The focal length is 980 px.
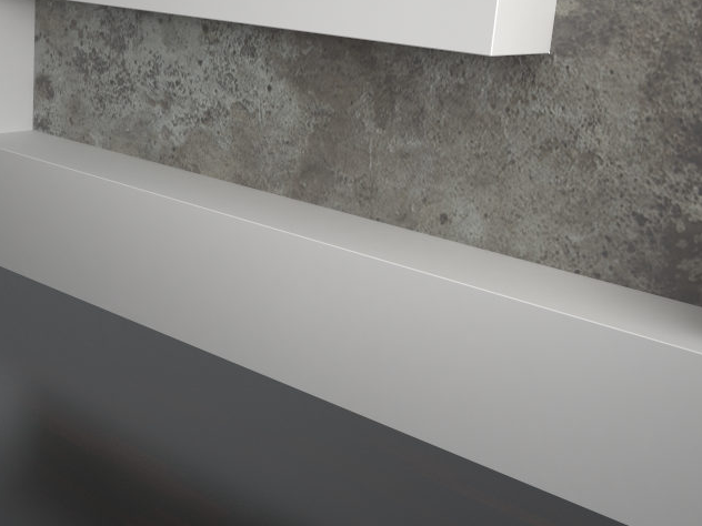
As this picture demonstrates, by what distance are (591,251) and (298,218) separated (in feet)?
2.40

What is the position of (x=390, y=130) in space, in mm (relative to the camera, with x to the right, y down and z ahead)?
(100, -337, 2475)

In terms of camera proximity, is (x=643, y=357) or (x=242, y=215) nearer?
(x=643, y=357)

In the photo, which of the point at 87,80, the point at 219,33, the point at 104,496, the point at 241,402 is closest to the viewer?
the point at 104,496

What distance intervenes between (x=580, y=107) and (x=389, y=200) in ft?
1.84

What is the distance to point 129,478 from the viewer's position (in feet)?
6.43

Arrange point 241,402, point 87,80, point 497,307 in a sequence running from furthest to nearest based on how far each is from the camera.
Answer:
point 87,80, point 241,402, point 497,307

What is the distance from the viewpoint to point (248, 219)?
2453 mm

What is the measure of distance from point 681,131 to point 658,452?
2.15ft

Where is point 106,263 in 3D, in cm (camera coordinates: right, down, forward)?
(-70, 0, 279)

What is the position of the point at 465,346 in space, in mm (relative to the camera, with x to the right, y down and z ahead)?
(245, 178, 2141)

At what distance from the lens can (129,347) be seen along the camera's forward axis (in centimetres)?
258

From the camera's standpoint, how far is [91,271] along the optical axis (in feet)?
9.28

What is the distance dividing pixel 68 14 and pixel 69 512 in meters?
1.85

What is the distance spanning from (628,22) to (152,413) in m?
1.35

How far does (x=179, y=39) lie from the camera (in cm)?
284

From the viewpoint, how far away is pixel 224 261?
251 cm

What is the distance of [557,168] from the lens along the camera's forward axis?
224 centimetres

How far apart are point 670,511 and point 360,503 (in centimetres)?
59

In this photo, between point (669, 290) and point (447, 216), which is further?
point (447, 216)

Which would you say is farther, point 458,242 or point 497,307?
point 458,242

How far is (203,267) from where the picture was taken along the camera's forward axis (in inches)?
101

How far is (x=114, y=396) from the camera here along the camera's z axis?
230cm
